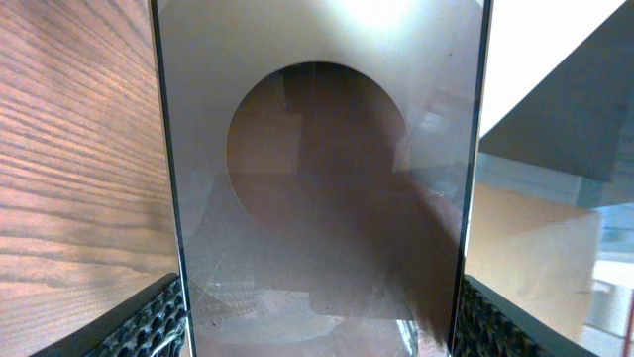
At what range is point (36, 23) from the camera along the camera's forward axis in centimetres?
18.6

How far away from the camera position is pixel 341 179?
0.081m

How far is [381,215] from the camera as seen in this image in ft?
0.273

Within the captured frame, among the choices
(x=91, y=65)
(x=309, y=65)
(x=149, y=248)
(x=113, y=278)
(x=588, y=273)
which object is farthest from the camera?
(x=588, y=273)

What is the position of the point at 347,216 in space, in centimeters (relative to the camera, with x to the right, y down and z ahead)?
(0.7, 1.0, 8.3)

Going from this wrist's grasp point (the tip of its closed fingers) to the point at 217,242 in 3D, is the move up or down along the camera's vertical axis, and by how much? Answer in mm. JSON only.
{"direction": "up", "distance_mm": 17}

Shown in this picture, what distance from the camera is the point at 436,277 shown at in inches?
3.45

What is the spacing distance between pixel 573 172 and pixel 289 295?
101.3 centimetres

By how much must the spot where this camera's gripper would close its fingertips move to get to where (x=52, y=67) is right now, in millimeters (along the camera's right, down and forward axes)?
(-168, -104, 106)

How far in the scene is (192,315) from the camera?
3.54 inches

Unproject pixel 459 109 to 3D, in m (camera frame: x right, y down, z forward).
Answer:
(0.034, -0.017, 0.077)

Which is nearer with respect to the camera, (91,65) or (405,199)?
(405,199)

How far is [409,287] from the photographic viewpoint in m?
0.088

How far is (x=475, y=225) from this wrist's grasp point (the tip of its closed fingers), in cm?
88.6

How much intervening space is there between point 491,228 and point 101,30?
0.916 m

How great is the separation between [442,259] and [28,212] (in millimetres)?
259

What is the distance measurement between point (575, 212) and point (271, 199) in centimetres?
101.1

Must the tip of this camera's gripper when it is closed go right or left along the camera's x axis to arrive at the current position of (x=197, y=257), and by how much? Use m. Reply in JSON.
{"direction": "left", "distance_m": 0.032}

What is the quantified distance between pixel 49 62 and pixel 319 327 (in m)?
0.230

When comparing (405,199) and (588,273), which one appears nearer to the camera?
(405,199)

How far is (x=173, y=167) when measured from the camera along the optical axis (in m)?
0.080

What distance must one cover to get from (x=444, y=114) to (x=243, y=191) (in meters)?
0.053

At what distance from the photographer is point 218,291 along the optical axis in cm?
8.8

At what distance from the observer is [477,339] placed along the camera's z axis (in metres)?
0.083

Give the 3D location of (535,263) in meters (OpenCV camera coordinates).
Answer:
(0.555, 0.217, 0.820)

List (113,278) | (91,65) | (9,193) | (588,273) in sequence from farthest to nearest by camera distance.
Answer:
(588,273), (113,278), (91,65), (9,193)

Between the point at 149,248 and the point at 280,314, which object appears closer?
the point at 280,314
